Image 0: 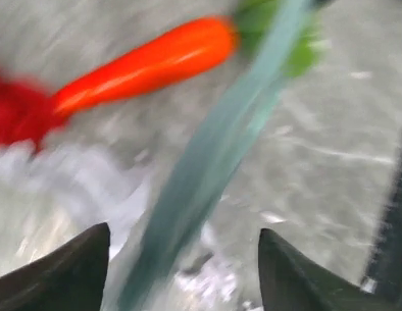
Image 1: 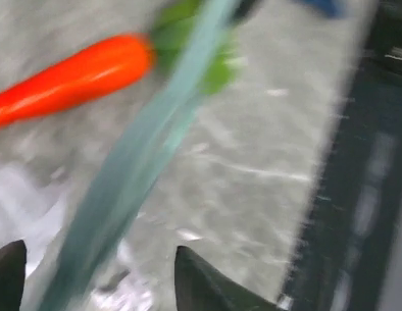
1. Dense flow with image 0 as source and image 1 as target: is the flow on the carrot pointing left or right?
left
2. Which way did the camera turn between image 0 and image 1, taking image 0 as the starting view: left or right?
right
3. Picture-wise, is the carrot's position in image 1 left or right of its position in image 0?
left
